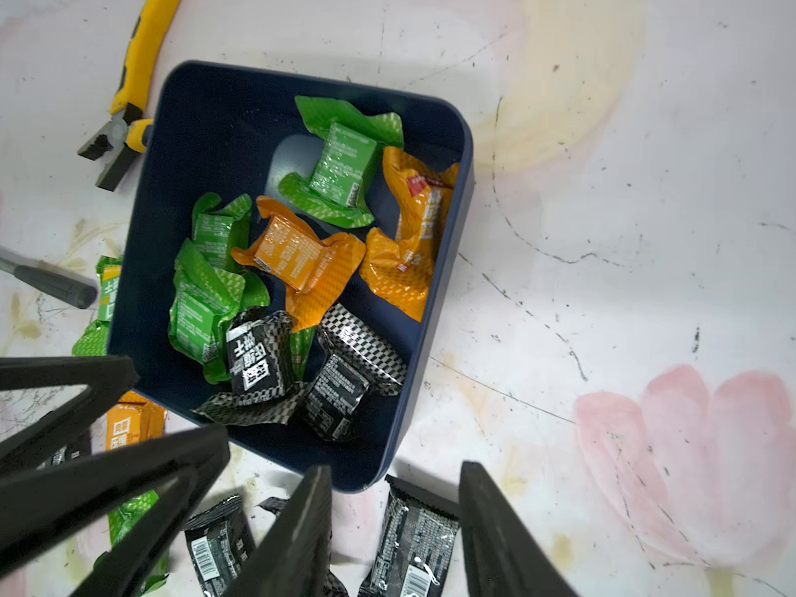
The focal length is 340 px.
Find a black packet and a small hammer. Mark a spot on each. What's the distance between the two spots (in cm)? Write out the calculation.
Black packet: at (415, 543), depth ≈ 20.3 cm
Small hammer: at (16, 269), depth ≈ 29.0 cm
Difference in the image plane ≈ 37.7 cm
Depth difference = 29.0 - 20.3 = 8.7 cm
Straight-line distance = sqrt(difference in the image plane^2 + depth difference^2) = sqrt(37.7^2 + 8.7^2) = 38.7 cm
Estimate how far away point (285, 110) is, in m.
0.228
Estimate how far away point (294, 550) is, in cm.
6.1
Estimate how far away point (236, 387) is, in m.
0.196
